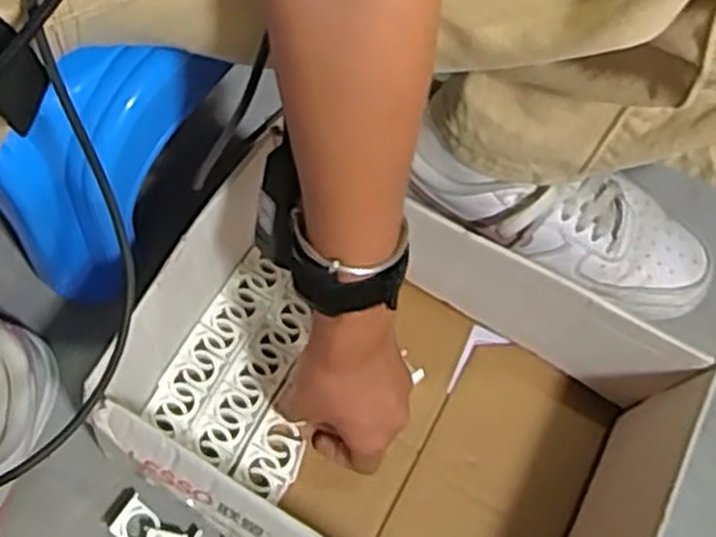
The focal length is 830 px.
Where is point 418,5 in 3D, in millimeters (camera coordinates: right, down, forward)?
(20, -92, 295)

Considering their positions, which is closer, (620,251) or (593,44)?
(593,44)

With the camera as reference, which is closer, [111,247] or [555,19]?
[555,19]

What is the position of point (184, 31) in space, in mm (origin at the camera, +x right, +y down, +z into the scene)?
(-83, -113, 385)

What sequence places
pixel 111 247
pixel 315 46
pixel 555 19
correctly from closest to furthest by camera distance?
pixel 315 46, pixel 555 19, pixel 111 247

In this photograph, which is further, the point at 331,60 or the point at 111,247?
the point at 111,247

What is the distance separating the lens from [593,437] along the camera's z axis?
599 millimetres

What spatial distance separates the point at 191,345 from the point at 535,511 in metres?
0.251

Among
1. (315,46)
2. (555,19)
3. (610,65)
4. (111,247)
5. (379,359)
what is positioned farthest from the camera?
(111,247)

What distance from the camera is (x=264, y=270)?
23.25 inches

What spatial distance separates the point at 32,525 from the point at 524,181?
38.1 cm

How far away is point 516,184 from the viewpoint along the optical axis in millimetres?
539

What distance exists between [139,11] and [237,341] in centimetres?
26.8

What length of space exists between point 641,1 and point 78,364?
0.422 metres

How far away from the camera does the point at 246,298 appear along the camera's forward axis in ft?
1.911

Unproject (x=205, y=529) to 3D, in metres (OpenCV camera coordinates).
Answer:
(-0.100, 0.168, 0.537)

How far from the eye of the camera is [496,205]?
55.4 cm

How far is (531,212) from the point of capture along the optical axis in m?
0.548

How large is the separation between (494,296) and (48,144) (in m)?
0.299

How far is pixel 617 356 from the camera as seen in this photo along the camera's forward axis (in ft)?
1.806

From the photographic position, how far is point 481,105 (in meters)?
0.495

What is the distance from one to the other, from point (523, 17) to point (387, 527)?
34.3cm

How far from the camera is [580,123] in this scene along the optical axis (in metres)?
0.476
